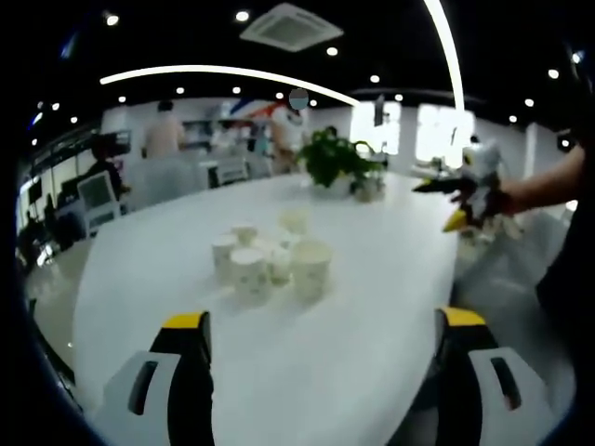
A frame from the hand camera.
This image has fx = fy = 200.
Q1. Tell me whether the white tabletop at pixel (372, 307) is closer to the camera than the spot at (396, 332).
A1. no

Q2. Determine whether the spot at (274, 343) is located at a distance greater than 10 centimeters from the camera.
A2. yes

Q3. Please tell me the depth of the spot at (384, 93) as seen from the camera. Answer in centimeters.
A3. About 399.5 centimeters.

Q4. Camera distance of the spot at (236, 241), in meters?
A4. Approximately 0.333 meters.

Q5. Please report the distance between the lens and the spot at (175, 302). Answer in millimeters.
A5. Roughly 273 millimeters.

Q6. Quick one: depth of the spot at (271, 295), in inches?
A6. Its depth is about 12.9 inches.

